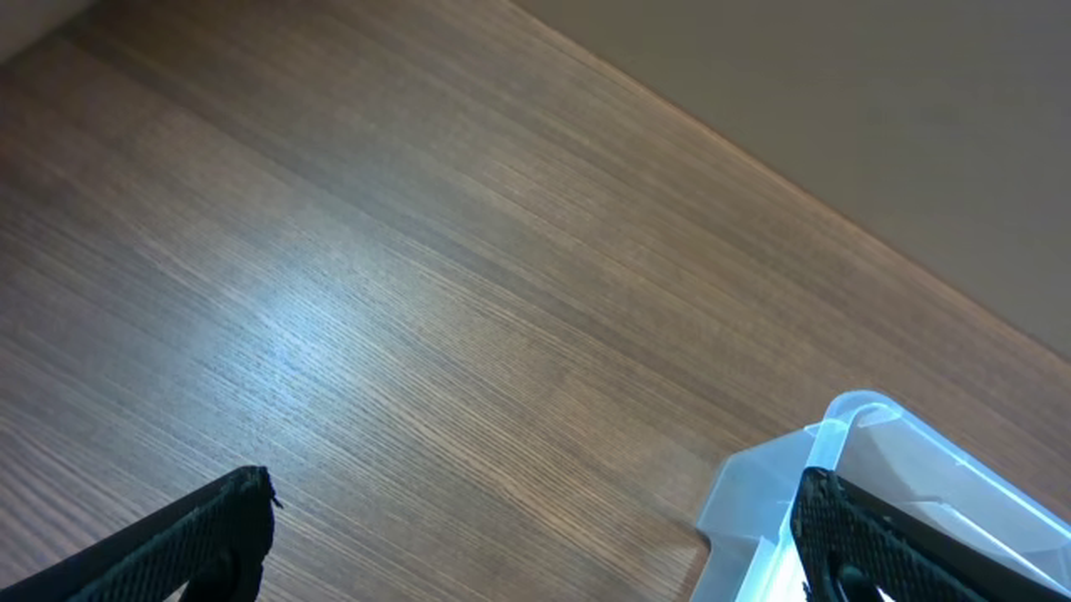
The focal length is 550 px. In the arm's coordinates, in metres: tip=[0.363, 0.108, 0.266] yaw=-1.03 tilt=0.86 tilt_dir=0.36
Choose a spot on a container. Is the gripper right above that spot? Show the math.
Container: at (867, 442)
Where the gripper would land: (447, 512)
Error right in the picture ≈ 0.229 m
Error up in the picture ≈ 0.037 m
Picture right, in the arm's axes = (cos(yaw), sin(yaw)) = (cos(-1.03), sin(-1.03)) = (0.515, -0.857)
Picture up, in the arm's axes = (-sin(yaw), cos(yaw)) = (0.857, 0.515)
Move = error right · picture right + error up · picture up = 0.229 · (0.515, -0.857) + 0.037 · (0.857, 0.515) = (0.150, -0.177) m
Target = tip + move = (0.363, 0.108) + (0.150, -0.177) = (0.513, -0.069) m
Distance to move = √(0.150² + (-0.177)²) = 0.232 m
Lined up (within 0.02 m)? 0.232 ≥ 0.02, so no
